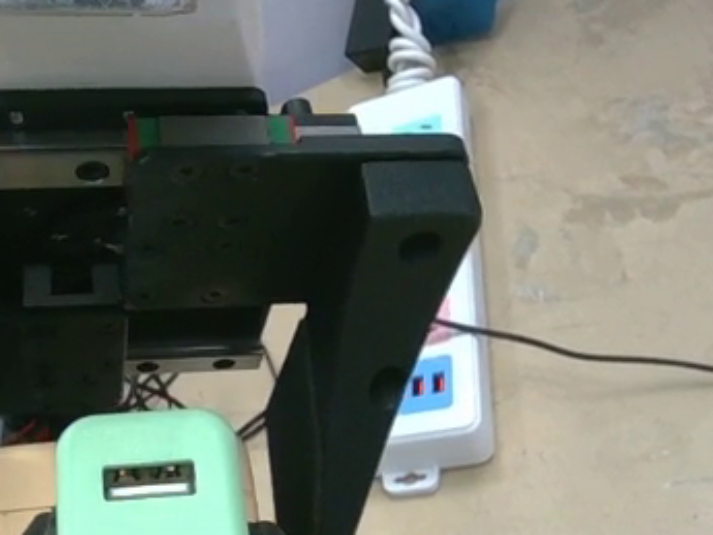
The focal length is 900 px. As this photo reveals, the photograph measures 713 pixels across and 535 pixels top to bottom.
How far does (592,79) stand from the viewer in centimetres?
63.8

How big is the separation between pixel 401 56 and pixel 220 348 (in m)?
0.473

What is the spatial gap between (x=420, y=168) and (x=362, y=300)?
25mm

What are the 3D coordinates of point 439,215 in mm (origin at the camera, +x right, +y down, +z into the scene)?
(13, -8, 158)

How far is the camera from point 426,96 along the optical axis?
62.8 cm

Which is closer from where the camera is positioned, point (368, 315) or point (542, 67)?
point (368, 315)

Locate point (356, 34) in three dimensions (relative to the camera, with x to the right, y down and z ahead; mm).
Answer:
(-4, -182, 732)

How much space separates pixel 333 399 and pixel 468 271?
32.9cm

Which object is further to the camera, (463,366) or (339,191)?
(463,366)

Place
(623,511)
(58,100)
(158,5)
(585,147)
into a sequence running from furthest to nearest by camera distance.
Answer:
(585,147)
(623,511)
(58,100)
(158,5)

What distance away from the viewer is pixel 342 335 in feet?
0.557

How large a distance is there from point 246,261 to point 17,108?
0.053m

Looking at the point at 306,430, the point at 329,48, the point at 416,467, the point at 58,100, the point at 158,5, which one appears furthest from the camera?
the point at 329,48

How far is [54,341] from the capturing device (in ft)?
0.611

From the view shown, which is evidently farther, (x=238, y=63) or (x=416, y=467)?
(x=416, y=467)

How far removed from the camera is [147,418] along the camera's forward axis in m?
0.124

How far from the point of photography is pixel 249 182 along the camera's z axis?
0.525ft

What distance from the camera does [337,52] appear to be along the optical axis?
784mm

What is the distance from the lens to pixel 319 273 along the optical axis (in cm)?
18.0

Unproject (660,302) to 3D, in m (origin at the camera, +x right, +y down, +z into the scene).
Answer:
(0.146, 0.019, 0.478)

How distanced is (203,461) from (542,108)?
1.794ft

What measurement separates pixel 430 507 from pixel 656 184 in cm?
23.2

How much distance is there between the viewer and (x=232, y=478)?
0.121 metres
